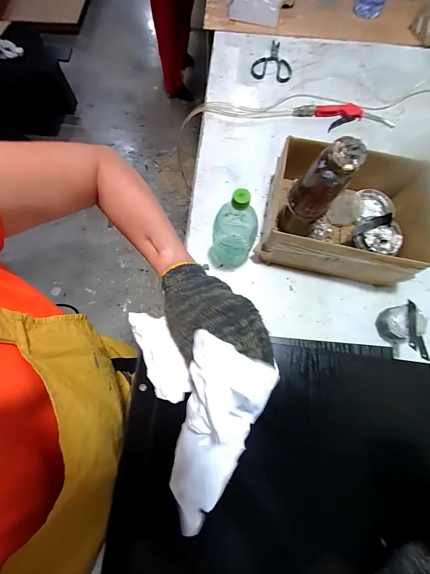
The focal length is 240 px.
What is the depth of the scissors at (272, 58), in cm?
77.2
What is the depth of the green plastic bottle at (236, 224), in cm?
48.5
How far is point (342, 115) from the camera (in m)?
0.693
